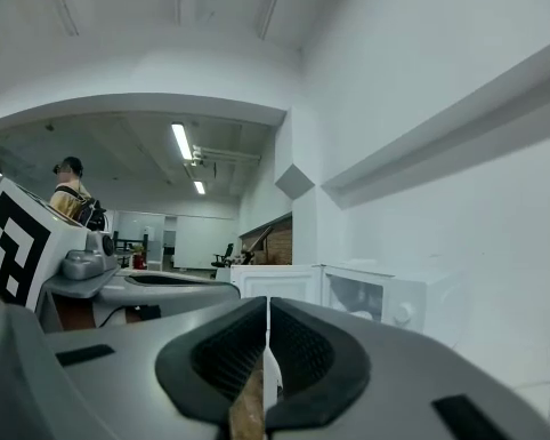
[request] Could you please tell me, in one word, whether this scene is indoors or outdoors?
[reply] Indoors
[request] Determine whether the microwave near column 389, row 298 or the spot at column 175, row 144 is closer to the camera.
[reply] The microwave near column 389, row 298.
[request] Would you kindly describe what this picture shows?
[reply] A grey gripper with black ribbed jaws is in the foreground of a white-walled room, with a white box-like appliance with its door open ahead and a person in the background on the left.
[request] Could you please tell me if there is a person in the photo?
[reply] Yes, there is a person on the left side of the photo.
